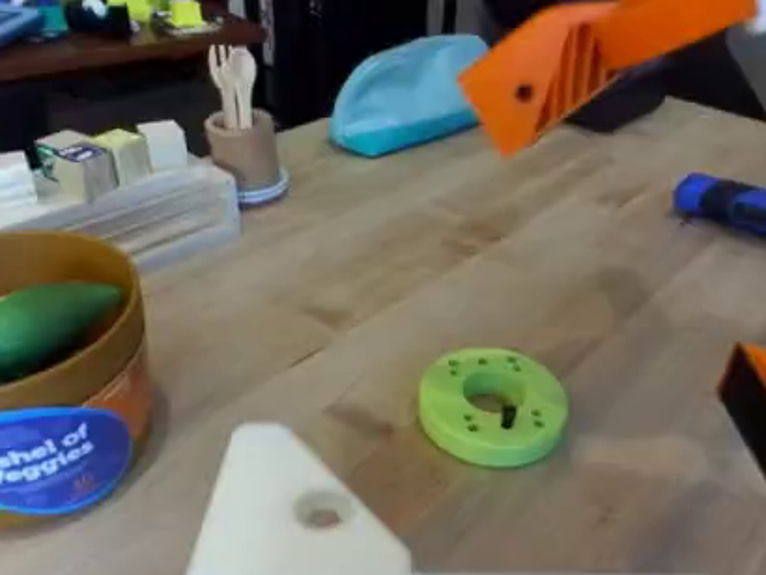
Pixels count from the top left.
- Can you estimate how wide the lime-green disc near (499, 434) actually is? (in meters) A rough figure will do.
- 0.09 meters
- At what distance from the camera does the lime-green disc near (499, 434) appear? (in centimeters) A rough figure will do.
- 38 centimeters
